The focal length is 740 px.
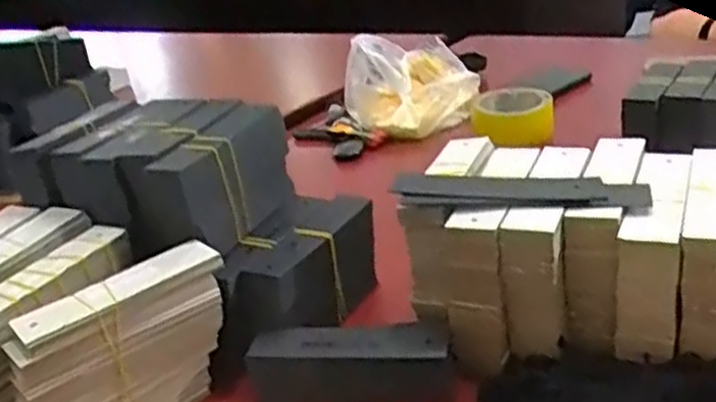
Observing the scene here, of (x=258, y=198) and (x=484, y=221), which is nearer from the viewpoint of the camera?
(x=484, y=221)

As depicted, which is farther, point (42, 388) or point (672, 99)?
point (672, 99)

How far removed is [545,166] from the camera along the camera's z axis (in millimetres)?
529

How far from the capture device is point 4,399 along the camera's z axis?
43.9 cm

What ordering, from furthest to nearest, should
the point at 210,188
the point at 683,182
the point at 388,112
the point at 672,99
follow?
the point at 388,112
the point at 672,99
the point at 210,188
the point at 683,182

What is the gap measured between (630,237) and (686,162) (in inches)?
4.18

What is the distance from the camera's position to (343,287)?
0.569 m

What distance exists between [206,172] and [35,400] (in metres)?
0.178

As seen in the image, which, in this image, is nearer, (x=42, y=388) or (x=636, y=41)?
(x=42, y=388)

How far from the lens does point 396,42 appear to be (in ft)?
3.339

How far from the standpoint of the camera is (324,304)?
54.7cm

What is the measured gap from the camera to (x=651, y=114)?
728 millimetres

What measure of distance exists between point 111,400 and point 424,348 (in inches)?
7.64

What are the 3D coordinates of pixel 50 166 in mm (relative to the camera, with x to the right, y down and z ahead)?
(-235, -26, 569)

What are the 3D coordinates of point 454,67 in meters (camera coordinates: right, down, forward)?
(0.134, -0.185, 1.032)

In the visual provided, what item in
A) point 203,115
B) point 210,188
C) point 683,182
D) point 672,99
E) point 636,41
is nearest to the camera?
point 683,182

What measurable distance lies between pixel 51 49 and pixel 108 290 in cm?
69.3

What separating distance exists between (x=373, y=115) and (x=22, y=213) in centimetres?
51.7

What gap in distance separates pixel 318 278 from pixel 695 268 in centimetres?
24.7

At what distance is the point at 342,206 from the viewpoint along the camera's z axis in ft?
1.929

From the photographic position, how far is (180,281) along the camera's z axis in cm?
46.9

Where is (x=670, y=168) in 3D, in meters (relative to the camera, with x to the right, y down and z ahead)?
(0.206, -0.021, 0.491)

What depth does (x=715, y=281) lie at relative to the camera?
1.351ft
